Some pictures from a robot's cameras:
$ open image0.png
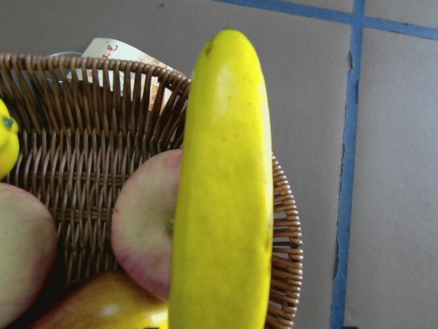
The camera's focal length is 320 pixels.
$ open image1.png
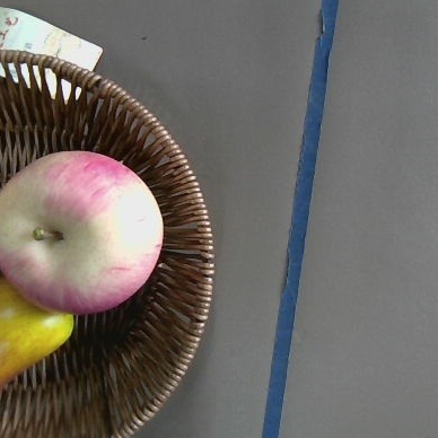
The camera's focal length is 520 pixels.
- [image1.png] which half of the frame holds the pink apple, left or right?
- Left.
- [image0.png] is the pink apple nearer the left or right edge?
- Left.
